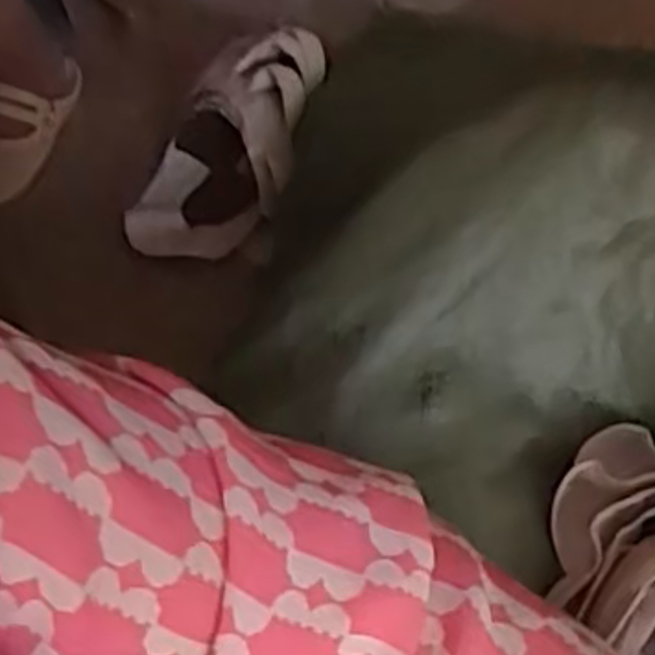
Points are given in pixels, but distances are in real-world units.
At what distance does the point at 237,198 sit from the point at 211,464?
0.958 meters

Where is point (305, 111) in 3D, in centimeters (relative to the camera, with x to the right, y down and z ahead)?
(-2.0, -20.2, 104.4)

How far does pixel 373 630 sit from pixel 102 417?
9.4 cm

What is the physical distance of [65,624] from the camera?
0.239 metres

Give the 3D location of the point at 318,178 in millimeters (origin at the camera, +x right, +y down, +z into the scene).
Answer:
(-8, -143, 1059)

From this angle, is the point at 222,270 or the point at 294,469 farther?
the point at 222,270

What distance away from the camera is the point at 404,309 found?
0.820 m

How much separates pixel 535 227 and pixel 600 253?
5.7 centimetres

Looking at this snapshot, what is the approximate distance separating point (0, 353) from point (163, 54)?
1.311 metres

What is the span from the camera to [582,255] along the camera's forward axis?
848mm

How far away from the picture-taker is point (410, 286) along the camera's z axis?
815 mm

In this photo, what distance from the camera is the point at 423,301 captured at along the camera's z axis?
81.7 centimetres

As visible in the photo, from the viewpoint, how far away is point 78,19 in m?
1.497

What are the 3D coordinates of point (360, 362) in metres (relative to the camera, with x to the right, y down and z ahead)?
(0.026, 0.027, 0.831)

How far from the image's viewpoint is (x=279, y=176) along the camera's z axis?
3.550 ft

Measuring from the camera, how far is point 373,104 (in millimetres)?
1003

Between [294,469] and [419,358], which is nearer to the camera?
[294,469]

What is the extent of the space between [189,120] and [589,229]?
1.579ft

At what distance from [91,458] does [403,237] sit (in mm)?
603

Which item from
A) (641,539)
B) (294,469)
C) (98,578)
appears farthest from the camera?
(641,539)

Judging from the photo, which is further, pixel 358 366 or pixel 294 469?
pixel 358 366

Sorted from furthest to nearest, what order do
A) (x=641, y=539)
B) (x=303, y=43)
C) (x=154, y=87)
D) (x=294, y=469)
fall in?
(x=154, y=87) > (x=303, y=43) > (x=641, y=539) > (x=294, y=469)

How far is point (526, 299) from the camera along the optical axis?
2.787ft
